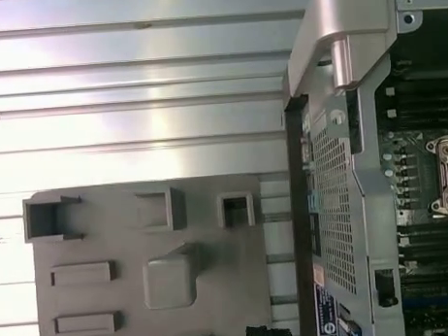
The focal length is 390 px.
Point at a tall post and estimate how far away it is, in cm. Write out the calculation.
Location: (171, 281)
Edge pixels: (167, 256), (171, 308)
Span in the image = √((171 − 167)² + (308 − 256)²) = 52 px
Actual span ≈ 3.0 cm
Distance = focal length × actual span / span in the image = 390 × 3.0 / 52 = 22.5 cm
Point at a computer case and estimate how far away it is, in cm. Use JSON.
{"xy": [341, 27], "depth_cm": 20.7}
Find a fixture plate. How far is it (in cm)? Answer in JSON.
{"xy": [129, 241], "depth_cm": 35.8}
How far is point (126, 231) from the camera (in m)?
0.36
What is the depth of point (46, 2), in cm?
37.2
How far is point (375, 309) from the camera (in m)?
0.20
